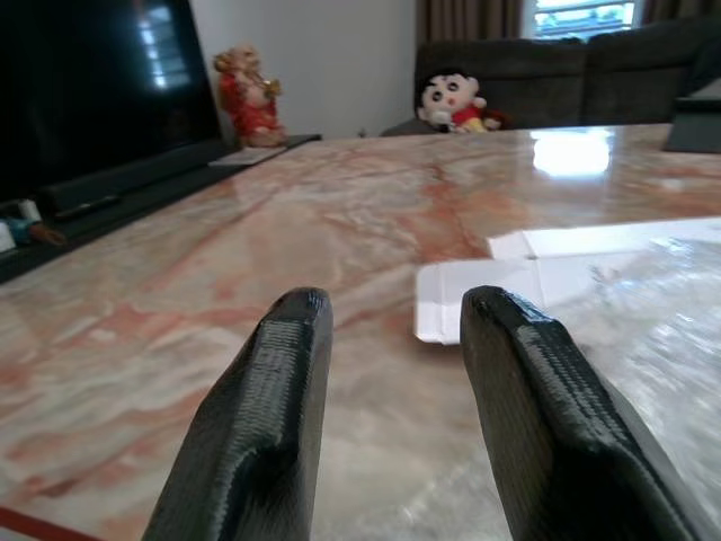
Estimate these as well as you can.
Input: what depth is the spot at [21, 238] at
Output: Somewhere near 94.1 centimeters.
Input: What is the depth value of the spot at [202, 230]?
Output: Somewhere near 50.1 centimeters.
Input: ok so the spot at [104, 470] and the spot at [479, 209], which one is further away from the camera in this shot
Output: My answer is the spot at [479, 209].
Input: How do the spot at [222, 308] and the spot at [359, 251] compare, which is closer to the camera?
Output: That's the spot at [222, 308].
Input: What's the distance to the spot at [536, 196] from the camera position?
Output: About 47.2 centimeters.
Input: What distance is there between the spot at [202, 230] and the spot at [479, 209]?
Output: The distance is about 29.6 centimeters.
